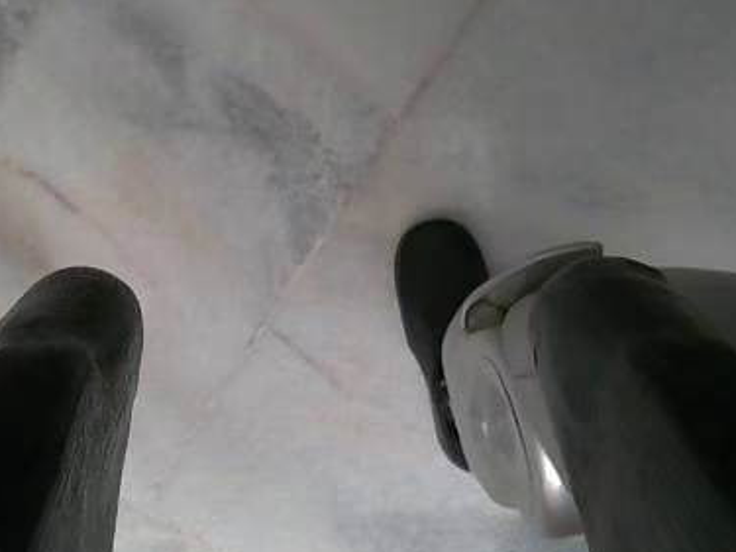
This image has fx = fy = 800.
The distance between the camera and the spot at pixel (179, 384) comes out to 0.625 m.
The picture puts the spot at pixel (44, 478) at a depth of 0.062 m.
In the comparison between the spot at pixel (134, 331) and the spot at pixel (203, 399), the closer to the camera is the spot at pixel (134, 331).
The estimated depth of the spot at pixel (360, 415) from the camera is 0.627 m.
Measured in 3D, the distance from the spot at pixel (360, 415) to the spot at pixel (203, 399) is 0.123 m.
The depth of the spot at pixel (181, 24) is 0.585 m.
